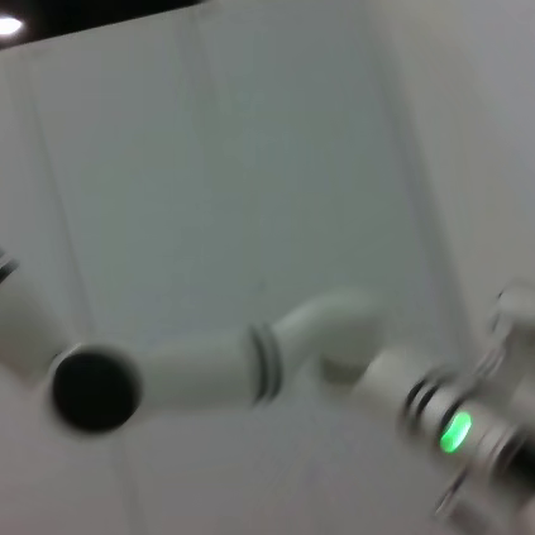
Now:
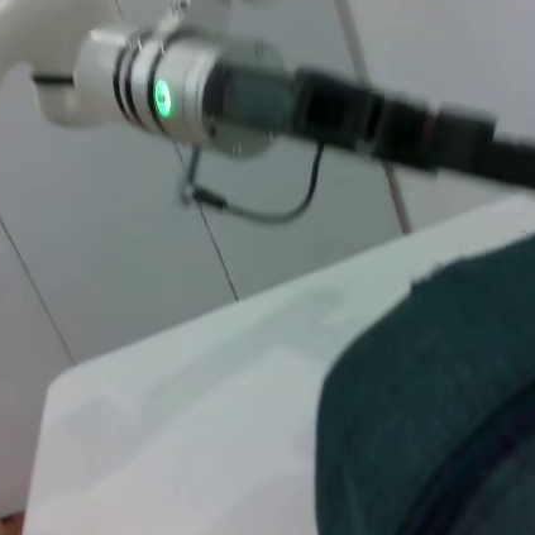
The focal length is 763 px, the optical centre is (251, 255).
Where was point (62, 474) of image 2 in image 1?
out of view
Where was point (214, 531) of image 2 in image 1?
out of view
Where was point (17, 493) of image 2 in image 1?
out of view
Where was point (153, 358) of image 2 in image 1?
out of view
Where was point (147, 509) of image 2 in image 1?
out of view
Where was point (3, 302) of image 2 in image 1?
out of view
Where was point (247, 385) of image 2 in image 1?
out of view
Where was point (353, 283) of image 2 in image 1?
out of view
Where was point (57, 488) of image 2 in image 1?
out of view
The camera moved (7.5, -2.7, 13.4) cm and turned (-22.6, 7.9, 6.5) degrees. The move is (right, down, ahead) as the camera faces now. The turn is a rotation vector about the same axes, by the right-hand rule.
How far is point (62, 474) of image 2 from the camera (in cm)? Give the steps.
In image 1: out of view, so can't triangulate
Depth ≈ 57.3 cm
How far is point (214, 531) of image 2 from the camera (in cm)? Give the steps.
In image 1: out of view, so can't triangulate
Depth ≈ 46.7 cm
